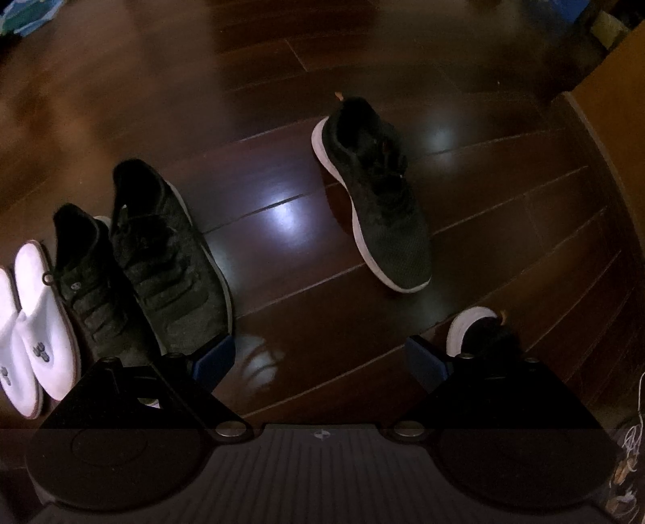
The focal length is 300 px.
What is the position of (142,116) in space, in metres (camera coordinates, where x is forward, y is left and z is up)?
(0.395, 0.310, 0.263)

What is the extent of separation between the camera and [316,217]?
39.3cm

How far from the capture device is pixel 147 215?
29.0cm

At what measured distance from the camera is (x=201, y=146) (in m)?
0.40

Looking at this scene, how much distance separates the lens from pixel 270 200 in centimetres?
39.0

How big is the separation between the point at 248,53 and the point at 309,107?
19.5cm

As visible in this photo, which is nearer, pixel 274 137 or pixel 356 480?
pixel 356 480

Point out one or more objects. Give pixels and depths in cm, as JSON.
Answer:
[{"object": "matching sneaker", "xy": [375, 192], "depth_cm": 34.2}]

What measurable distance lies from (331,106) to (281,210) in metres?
0.21

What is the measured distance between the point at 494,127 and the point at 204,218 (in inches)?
22.06

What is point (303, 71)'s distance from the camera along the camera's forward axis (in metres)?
0.45

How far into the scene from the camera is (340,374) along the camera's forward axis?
1.163 feet

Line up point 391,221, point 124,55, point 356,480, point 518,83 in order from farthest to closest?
point 518,83
point 124,55
point 391,221
point 356,480

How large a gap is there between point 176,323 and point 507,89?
82.8 centimetres

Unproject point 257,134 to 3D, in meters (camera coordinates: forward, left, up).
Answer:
(0.411, 0.101, 0.205)

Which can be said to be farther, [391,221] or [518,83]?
[518,83]

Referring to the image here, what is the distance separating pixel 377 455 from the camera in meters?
0.05

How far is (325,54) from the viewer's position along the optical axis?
47.2cm
